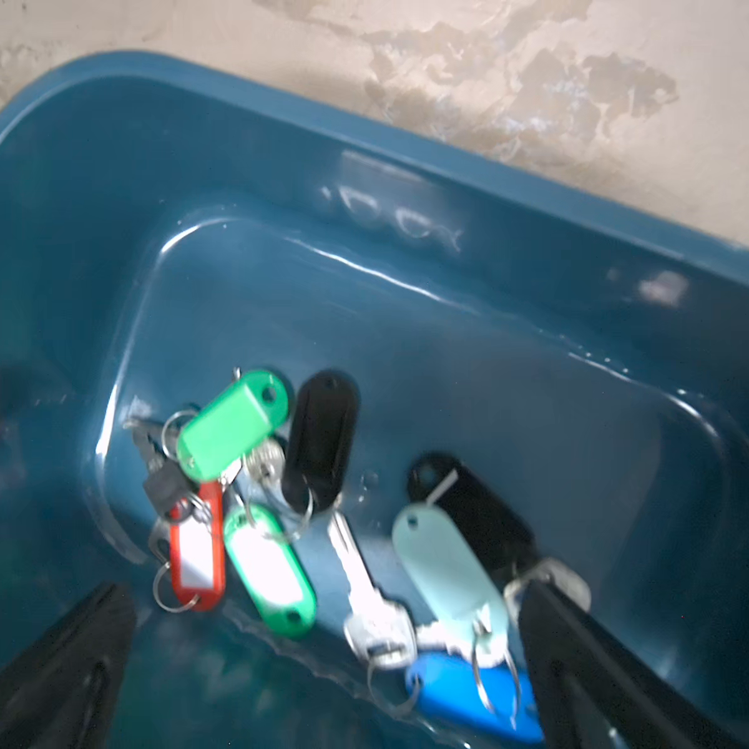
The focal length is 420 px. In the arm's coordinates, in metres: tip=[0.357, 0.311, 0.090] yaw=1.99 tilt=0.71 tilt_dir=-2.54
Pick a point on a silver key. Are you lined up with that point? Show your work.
Silver key: pixel (379, 630)
Going straight down, the gripper lands at: (353, 555)
Gap right in the image ≈ 0.009 m
Gap up in the image ≈ -0.025 m
Image right, in the arm's axes = (cos(yaw), sin(yaw)) = (cos(1.99), sin(1.99)) = (-0.407, 0.913)
Image up, in the arm's axes = (-sin(yaw), cos(yaw)) = (-0.913, -0.407)
Move = gap right * image right + gap up * image up = 0.009 * (-0.407, 0.913) + (-0.025) * (-0.913, -0.407) = (0.019, 0.018) m
Target = tip + move = (0.357, 0.311) + (0.019, 0.018) = (0.376, 0.329) m
Length of the move = sqrt(0.019^2 + 0.018^2) = 0.026 m
Lined up (within 0.02 m)? 0.026 >= 0.02, so no
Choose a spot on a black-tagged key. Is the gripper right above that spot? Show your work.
Black-tagged key: pixel (329, 401)
Going straight down, the gripper lands at: (353, 555)
Gap right in the image ≈ -0.008 m
Gap up in the image ≈ 0.055 m
Image right, in the arm's axes = (cos(yaw), sin(yaw)) = (cos(1.99), sin(1.99)) = (-0.407, 0.913)
Image up, in the arm's axes = (-sin(yaw), cos(yaw)) = (-0.913, -0.407)
Move = gap right * image right + gap up * image up = -0.008 * (-0.407, 0.913) + 0.055 * (-0.913, -0.407) = (-0.047, -0.030) m
Target = tip + move = (0.357, 0.311) + (-0.047, -0.030) = (0.310, 0.281) m
Length of the move = sqrt((-0.047)^2 + (-0.030)^2) = 0.056 m
Lined up (within 0.02 m)? 0.056 >= 0.02, so no
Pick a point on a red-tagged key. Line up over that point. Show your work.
Red-tagged key: pixel (196, 544)
Going straight down, the gripper lands at: (353, 555)
Gap right in the image ≈ -0.065 m
Gap up in the image ≈ 0.003 m
Image right, in the arm's axes = (cos(yaw), sin(yaw)) = (cos(1.99), sin(1.99)) = (-0.407, 0.913)
Image up, in the arm's axes = (-sin(yaw), cos(yaw)) = (-0.913, -0.407)
Move = gap right * image right + gap up * image up = -0.065 * (-0.407, 0.913) + 0.003 * (-0.913, -0.407) = (0.024, -0.061) m
Target = tip + move = (0.357, 0.311) + (0.024, -0.061) = (0.381, 0.250) m
Length of the move = sqrt(0.024^2 + (-0.061)^2) = 0.066 m
Already lined up (within 0.02 m)? 0.066 >= 0.02, so no
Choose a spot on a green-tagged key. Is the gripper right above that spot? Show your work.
Green-tagged key: pixel (241, 417)
Going straight down, the gripper lands at: (353, 555)
Gap right in the image ≈ -0.043 m
Gap up in the image ≈ 0.049 m
Image right, in the arm's axes = (cos(yaw), sin(yaw)) = (cos(1.99), sin(1.99)) = (-0.407, 0.913)
Image up, in the arm's axes = (-sin(yaw), cos(yaw)) = (-0.913, -0.407)
Move = gap right * image right + gap up * image up = -0.043 * (-0.407, 0.913) + 0.049 * (-0.913, -0.407) = (-0.027, -0.059) m
Target = tip + move = (0.357, 0.311) + (-0.027, -0.059) = (0.330, 0.252) m
Length of the move = sqrt((-0.027)^2 + (-0.059)^2) = 0.065 m
Lined up (within 0.02 m)? 0.065 >= 0.02, so no
